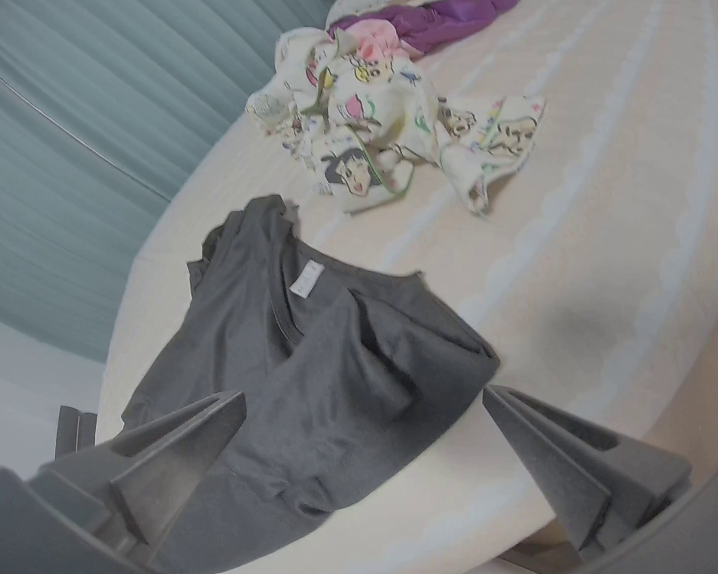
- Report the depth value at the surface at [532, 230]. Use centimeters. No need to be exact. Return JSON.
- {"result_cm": 13}
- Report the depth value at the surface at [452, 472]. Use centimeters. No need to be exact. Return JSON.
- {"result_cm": 11}
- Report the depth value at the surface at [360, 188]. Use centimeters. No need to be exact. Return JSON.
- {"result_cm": 19}
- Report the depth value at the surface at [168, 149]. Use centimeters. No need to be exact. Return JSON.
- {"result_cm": 115}
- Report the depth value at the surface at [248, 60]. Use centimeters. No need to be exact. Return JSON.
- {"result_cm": 106}
